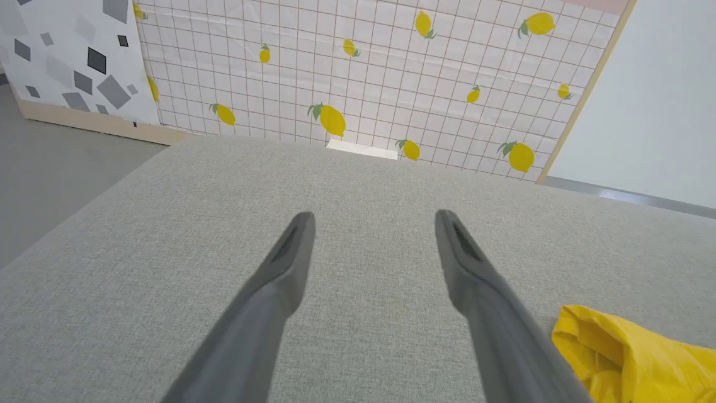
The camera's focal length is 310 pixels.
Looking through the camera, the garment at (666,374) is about 18 cm away.
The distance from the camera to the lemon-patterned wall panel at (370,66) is 82 cm.
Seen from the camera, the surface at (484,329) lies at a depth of 7 cm.
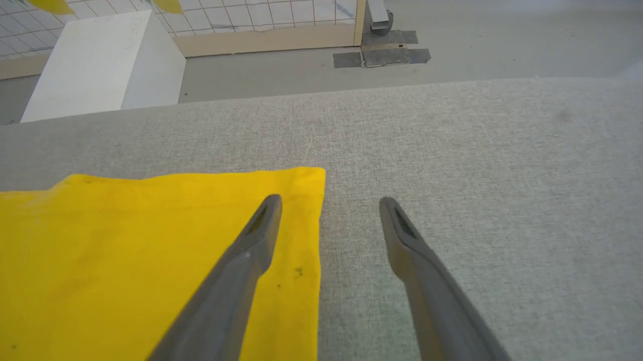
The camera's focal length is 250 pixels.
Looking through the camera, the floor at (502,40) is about 69 cm away.
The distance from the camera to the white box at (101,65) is 49 cm.
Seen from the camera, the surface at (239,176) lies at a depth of 16 cm.
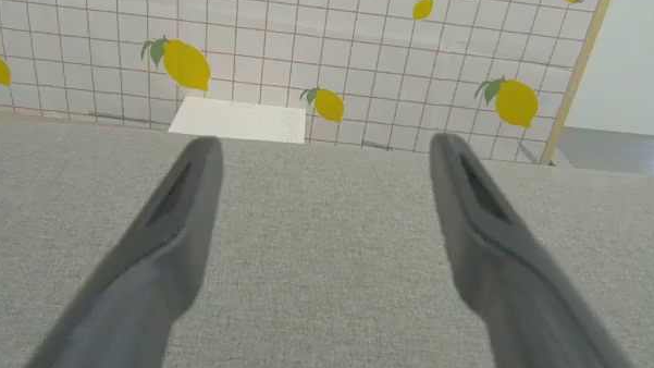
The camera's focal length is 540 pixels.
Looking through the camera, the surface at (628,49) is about 108 cm away.
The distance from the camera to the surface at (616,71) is 111 cm.
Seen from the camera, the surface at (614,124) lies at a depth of 119 cm.
